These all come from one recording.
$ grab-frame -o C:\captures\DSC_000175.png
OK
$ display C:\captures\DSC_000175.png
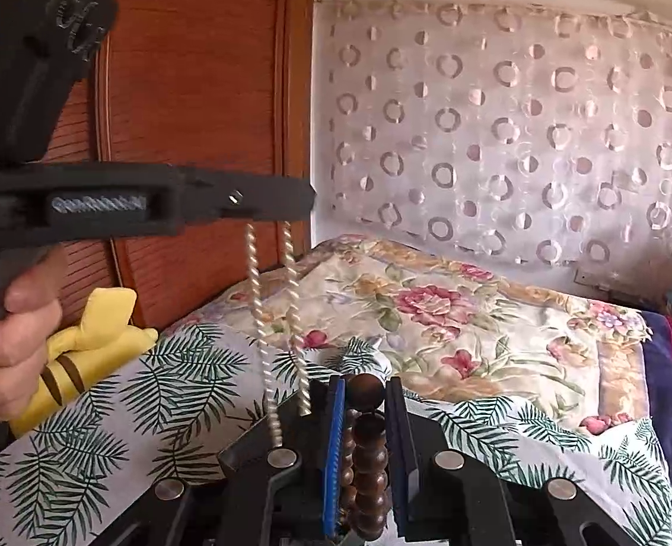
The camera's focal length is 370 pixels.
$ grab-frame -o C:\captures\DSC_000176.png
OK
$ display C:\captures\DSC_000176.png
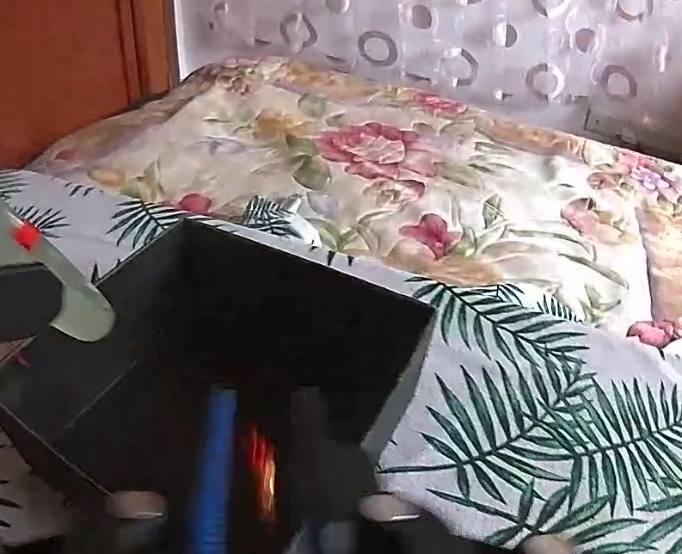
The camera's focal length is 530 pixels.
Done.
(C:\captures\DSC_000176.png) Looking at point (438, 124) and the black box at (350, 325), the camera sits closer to the black box at (350, 325).
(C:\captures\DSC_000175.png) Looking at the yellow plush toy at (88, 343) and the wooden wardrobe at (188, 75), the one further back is the wooden wardrobe.
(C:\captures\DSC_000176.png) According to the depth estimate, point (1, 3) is 2.5 ft from the camera.
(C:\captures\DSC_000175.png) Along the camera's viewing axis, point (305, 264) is 4.4 ft out.
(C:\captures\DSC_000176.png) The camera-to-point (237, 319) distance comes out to 0.8 ft.
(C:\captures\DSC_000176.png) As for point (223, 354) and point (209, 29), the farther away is point (209, 29).
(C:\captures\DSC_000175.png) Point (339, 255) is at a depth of 4.6 ft.
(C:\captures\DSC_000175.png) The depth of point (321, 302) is 3.7 ft.
